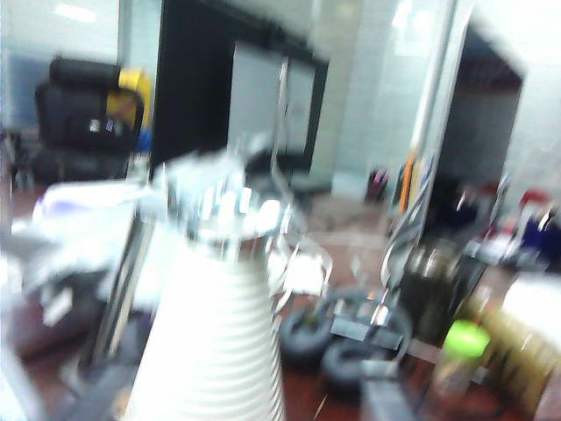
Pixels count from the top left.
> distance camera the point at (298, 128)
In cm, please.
123.7 cm
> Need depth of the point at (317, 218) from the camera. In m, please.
1.303 m
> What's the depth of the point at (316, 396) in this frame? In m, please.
0.502 m
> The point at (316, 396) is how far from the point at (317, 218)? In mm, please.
831 mm
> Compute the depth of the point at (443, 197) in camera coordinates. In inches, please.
28.8 in
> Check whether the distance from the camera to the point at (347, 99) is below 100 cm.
Nope
